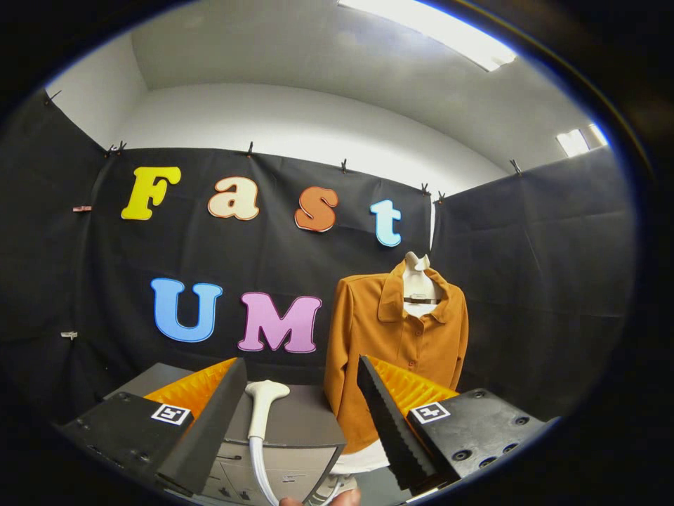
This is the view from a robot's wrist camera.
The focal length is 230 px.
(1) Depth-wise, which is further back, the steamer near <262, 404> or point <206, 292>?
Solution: point <206, 292>
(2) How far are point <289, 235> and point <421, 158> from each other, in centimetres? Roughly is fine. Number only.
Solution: 122
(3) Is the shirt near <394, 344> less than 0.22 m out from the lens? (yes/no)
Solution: no
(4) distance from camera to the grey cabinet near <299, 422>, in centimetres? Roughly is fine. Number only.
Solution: 38
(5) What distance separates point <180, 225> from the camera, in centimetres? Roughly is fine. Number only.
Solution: 83
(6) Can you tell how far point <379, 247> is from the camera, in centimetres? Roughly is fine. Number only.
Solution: 119
